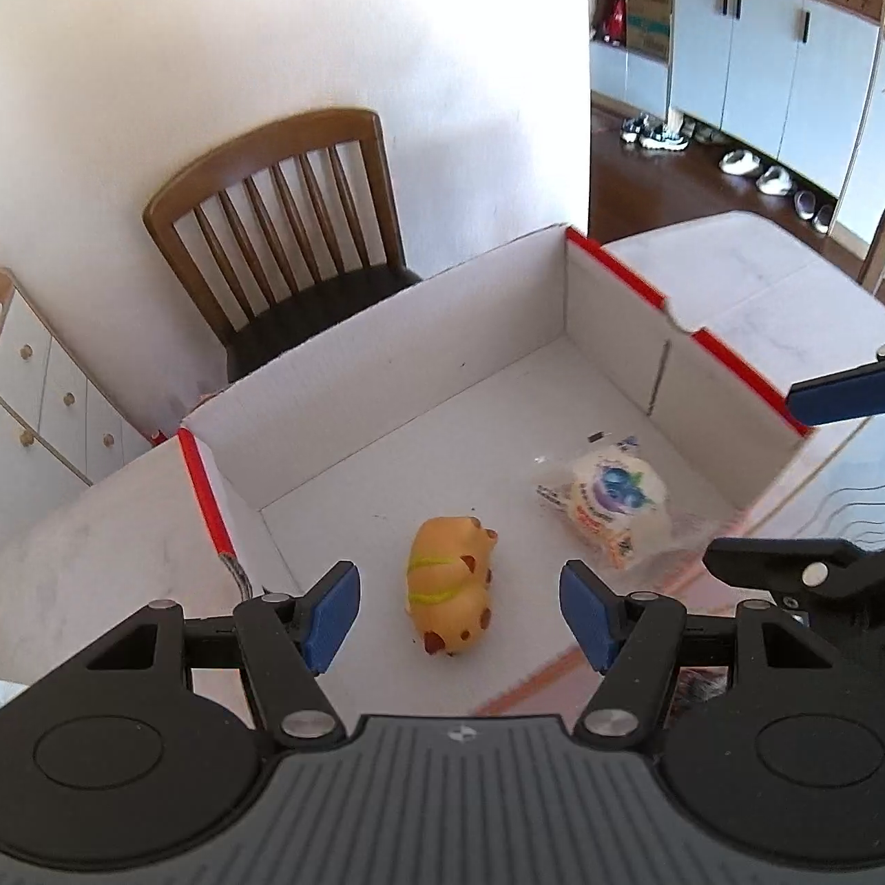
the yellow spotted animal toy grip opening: 4.5cm
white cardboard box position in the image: (396, 375)
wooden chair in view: True
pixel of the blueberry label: (618, 503)
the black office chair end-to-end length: Black office chair not visible
